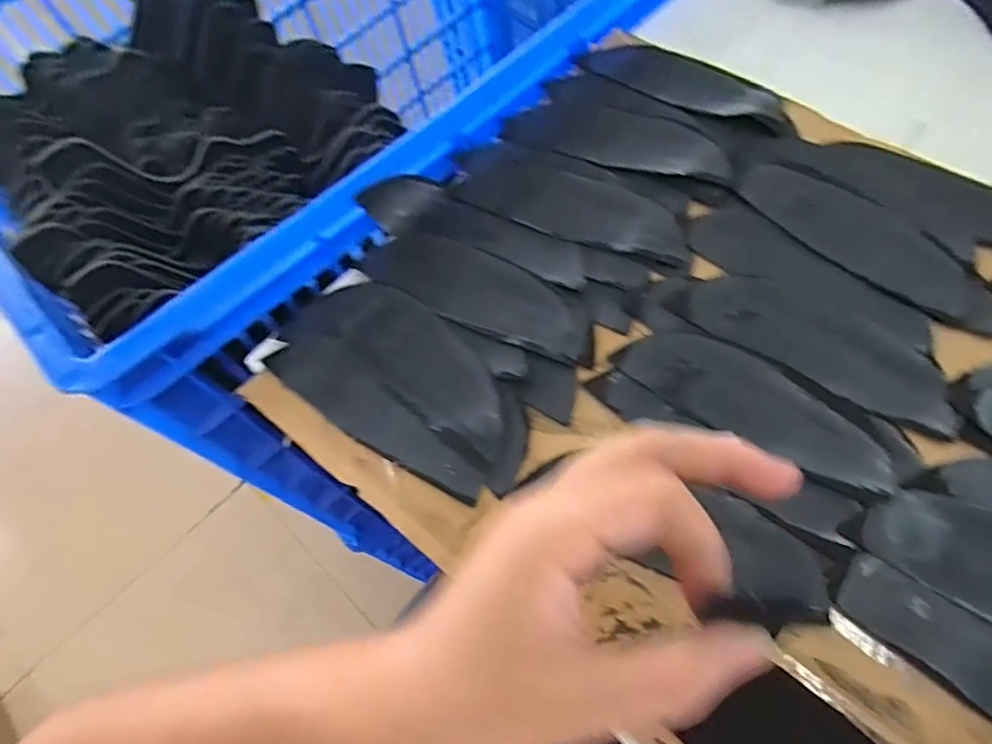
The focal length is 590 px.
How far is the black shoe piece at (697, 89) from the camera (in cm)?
37.5
